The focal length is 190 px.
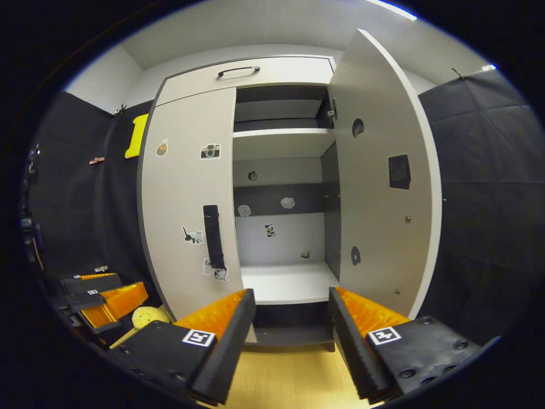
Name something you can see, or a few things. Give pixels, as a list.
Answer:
- yellow soft toy [150,315]

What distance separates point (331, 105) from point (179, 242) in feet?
1.609

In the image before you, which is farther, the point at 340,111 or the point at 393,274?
the point at 340,111

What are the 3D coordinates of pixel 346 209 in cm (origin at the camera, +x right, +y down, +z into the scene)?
(14.2, 1.0, 33.1)

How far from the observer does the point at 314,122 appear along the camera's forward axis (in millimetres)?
618

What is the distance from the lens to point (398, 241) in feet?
0.519

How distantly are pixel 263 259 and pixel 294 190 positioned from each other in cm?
30.5

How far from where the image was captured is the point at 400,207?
15.5 cm

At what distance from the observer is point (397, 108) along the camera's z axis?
12.9 centimetres

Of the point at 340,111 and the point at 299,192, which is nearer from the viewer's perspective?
the point at 340,111

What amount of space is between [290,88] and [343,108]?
0.209m

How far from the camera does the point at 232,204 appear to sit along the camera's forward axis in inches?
13.59

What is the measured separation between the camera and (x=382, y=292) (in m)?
0.176

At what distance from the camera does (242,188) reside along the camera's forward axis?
62.9cm

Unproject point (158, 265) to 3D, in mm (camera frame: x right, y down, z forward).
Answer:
(-284, 164, 357)

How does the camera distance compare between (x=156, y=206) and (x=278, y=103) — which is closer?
(x=156, y=206)

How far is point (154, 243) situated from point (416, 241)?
48.0 centimetres

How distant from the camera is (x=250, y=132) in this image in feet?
1.308
